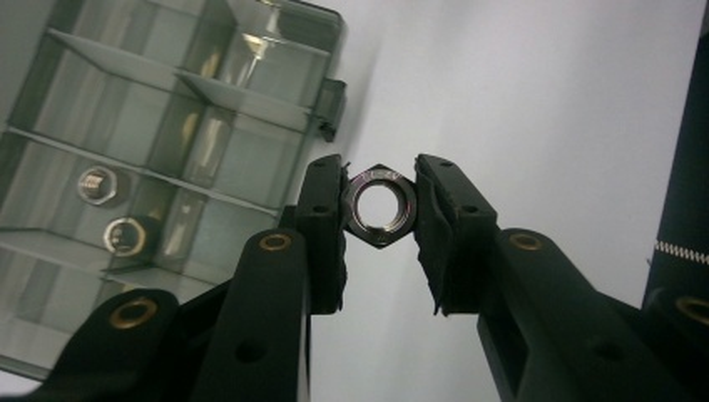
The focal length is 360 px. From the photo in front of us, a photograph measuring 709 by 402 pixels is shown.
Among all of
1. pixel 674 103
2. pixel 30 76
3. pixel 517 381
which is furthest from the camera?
pixel 674 103

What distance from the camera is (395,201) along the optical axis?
0.205 meters

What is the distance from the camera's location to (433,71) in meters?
0.213

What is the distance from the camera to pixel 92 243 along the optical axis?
0.198 metres

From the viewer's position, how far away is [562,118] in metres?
0.212

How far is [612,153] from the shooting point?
0.210m

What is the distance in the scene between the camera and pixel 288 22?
0.614ft

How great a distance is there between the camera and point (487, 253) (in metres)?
0.080

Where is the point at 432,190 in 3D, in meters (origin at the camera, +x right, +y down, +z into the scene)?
(0.020, -0.003, 0.092)

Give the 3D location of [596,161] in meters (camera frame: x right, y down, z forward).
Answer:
(0.140, -0.023, 0.210)

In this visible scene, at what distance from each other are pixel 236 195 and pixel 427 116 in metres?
0.117

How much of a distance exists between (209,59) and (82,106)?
0.265 feet

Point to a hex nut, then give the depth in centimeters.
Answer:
(380,206), 20.5 centimeters

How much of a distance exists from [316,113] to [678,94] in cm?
21.6

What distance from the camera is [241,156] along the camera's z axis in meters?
0.204

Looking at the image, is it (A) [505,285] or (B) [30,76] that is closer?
(A) [505,285]

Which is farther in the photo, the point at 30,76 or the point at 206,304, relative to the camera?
the point at 30,76
